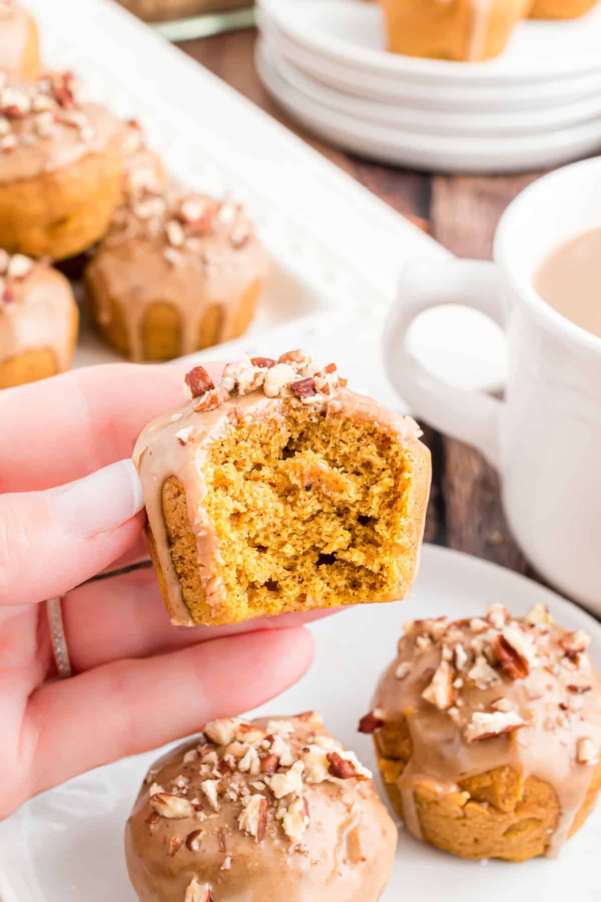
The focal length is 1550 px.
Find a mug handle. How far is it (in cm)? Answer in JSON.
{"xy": [421, 382], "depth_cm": 33.4}
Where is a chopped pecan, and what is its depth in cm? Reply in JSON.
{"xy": [492, 724], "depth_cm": 26.7}
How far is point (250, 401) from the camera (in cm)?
25.5
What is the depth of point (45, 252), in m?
0.374
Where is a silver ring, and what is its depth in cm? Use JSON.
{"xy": [58, 636], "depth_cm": 30.0}
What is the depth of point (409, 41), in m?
0.439
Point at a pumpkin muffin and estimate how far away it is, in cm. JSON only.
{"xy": [279, 494], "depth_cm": 25.8}
